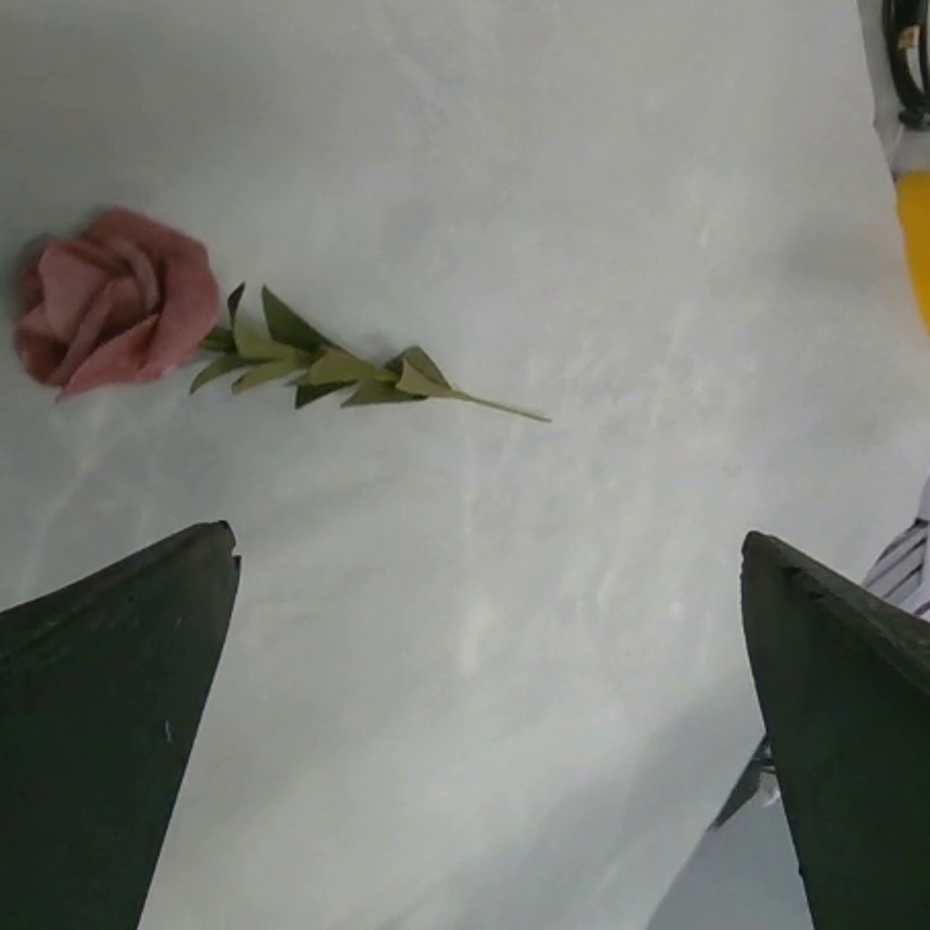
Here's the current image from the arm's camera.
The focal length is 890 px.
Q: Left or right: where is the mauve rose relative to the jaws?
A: left
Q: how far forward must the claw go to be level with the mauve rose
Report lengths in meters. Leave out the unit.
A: 0.079
